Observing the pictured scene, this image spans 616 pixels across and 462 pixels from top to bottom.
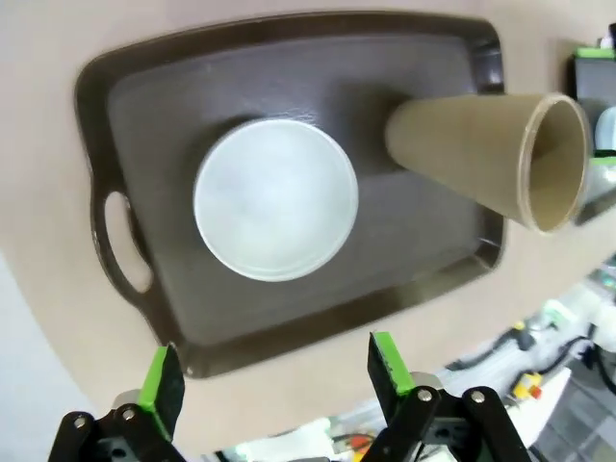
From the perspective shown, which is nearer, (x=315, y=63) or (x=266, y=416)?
(x=315, y=63)

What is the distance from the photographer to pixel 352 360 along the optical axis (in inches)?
15.55

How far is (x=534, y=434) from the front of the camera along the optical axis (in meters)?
1.02

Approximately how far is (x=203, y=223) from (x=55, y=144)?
14.3 centimetres

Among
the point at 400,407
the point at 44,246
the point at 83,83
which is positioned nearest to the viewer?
the point at 400,407

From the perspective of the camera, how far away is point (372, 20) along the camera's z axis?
24.8 centimetres

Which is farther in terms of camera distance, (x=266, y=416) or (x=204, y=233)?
(x=266, y=416)

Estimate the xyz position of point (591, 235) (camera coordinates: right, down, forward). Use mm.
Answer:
(558, -6, 504)

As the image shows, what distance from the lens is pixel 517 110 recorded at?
161 mm

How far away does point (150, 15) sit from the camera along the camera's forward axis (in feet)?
0.69

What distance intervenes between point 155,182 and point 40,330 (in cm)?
19.5

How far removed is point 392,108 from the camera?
294 mm

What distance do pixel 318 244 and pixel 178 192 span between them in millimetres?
119

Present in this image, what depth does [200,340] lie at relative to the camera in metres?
0.32

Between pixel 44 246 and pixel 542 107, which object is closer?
pixel 542 107

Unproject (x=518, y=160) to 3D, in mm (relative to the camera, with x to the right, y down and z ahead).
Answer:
(115, -41, 156)

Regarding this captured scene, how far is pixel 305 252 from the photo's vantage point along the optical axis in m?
0.27

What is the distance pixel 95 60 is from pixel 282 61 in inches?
5.58

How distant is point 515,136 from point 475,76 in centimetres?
19.6

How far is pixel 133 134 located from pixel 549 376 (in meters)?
1.30

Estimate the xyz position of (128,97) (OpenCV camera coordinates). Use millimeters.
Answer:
(-130, -106, 228)

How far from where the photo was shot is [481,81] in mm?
307

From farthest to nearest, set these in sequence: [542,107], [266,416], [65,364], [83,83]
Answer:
[266,416]
[65,364]
[83,83]
[542,107]
